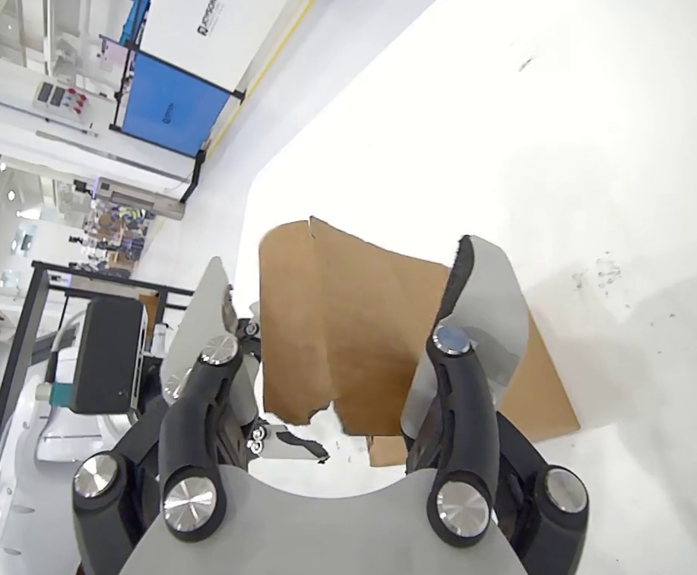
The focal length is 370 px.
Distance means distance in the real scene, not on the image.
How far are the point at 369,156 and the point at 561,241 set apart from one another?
0.798ft

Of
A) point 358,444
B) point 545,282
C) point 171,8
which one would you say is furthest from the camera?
point 171,8

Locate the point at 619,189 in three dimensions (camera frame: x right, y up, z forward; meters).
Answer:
(0.146, 0.052, 0.188)

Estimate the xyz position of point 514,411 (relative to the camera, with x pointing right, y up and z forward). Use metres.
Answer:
(0.081, -0.062, 0.183)

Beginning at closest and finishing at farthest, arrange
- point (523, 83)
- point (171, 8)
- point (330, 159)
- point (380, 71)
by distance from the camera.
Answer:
point (523, 83), point (380, 71), point (330, 159), point (171, 8)

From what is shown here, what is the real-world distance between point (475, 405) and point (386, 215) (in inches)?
11.75

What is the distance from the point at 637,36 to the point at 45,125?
4407 millimetres

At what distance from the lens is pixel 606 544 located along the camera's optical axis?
17.2 centimetres

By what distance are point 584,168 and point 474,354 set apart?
7.39 inches

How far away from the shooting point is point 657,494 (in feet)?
0.522

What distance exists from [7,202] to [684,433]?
20.658 ft

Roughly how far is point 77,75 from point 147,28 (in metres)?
2.236

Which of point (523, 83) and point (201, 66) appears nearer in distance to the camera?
point (523, 83)

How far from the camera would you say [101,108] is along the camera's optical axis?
10.975ft

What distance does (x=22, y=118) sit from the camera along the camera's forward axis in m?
3.060

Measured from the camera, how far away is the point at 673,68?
0.559 ft

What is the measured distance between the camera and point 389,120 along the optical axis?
14.83 inches

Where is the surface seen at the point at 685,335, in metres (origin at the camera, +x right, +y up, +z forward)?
(0.152, -0.023, 0.158)

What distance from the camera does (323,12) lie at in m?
2.256

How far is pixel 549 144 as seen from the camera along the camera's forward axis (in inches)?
8.84

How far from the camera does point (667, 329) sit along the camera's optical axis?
164mm

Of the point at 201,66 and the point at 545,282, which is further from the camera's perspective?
the point at 201,66

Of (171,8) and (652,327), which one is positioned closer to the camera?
(652,327)
